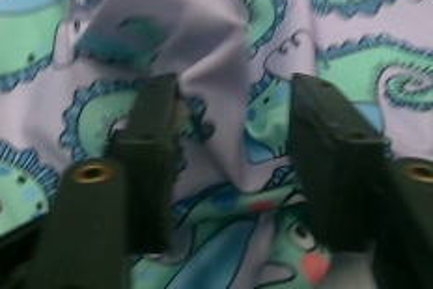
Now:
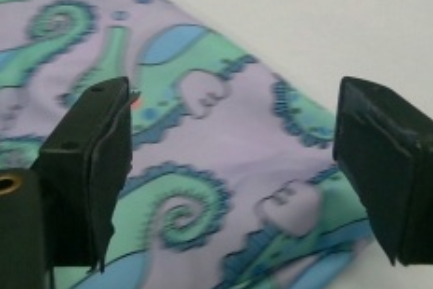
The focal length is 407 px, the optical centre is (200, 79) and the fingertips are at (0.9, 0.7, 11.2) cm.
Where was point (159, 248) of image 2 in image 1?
[389, 106]
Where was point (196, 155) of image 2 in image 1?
[417, 32]
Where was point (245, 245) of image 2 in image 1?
out of view
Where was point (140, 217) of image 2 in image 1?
[364, 77]
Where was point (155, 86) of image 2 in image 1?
out of view
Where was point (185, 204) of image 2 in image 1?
[408, 73]
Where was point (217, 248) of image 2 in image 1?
out of view
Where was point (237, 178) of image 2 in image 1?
out of view
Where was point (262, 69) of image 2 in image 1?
out of view
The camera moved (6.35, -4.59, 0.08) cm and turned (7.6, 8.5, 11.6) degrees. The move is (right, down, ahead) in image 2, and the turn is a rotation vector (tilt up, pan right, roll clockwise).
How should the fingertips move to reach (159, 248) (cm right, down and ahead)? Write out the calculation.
In image 1: (389, 106)
Lens distortion: small
With the camera's turn undone = (389, 106) rotated by (-7.6, -8.5, -11.6) degrees = (329, 126)
Shift in x = 329 - 159 = 170 px
Pixels from centre = 329 - 200 = 129 px
Depth = (focal length × move right - pixels from centre × move ahead) / shift = (407 × 6.35 - 129 × 0.08) / 170 = (2584.45 - 10.32) / 170 = 2574.13 / 170 = 15.1 cm
Right of the camera = (x - centre x) × depth / focal length = (159 - 200) × 15.1 / 407 = -1.5 cm
Down from the camera = (y - centre y) × depth / focal length = (248 - 79) × 15.1 / 407 = 6.3 cm
From the fingertips = (right, down, depth) - fingertips = (-1.5, 6.3, 15.1) - (0.9, 0.7, 11.2) = (-2.4, 5.6, 3.9) cm
Between the fingers? no
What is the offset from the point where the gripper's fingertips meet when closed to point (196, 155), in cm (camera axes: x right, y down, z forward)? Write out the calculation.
In image 1: (417, 32)
Lens distortion: small
With the camera's turn undone = (417, 32) rotated by (-7.6, -8.5, -11.6) degrees = (336, 53)
Shift in x = 336 - 196 = 140 px
Pixels from centre = 336 - 200 = 136 px
Depth = (focal length × move right - pixels from centre × move ahead) / shift = (407 × 6.35 - 136 × 0.08) / 140 = (2584.45 - 10.88) / 140 = 2573.57 / 140 = 18.4 cm
Right of the camera = (x - centre x) × depth / focal length = (196 - 200) × 18.4 / 407 = -0.2 cm
Down from the camera = (y - centre y) × depth / focal length = (155 - 79) × 18.4 / 407 = 3.4 cm
From the fingertips = (right, down, depth) - fingertips = (-0.2, 3.4, 18.4) - (0.9, 0.7, 11.2) = (-1.1, 2.7, 7.2) cm
Between the fingers? no
